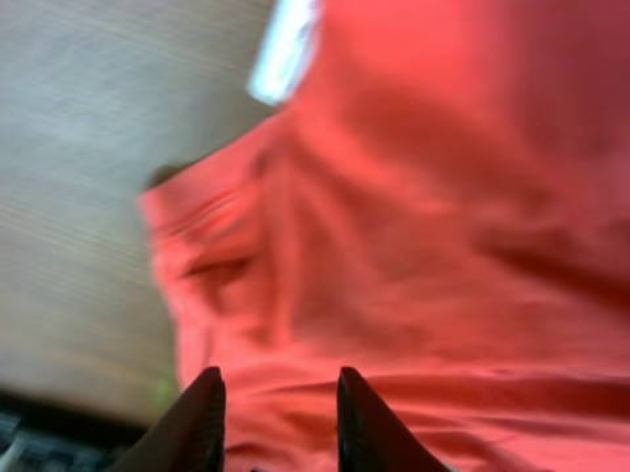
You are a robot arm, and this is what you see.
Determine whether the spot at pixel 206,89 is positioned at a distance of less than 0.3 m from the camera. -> yes
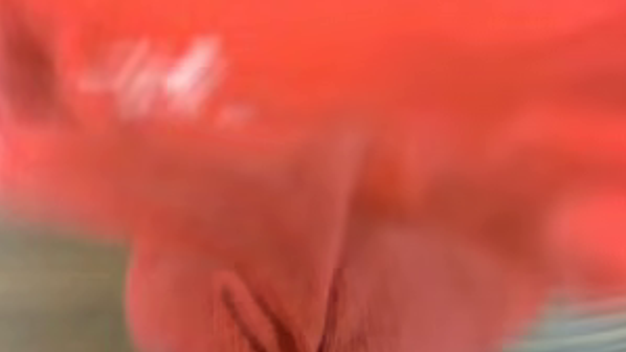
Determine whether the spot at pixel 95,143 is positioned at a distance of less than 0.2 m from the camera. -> no
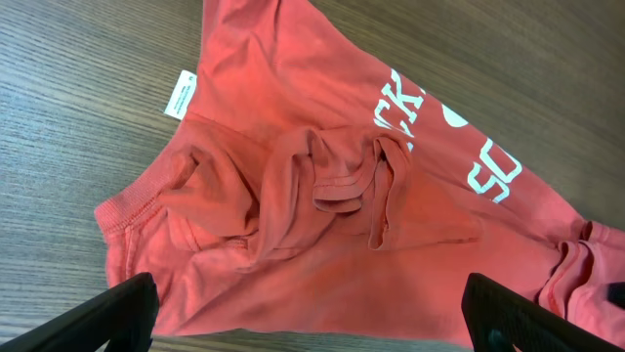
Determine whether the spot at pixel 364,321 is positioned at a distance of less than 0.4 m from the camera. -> yes
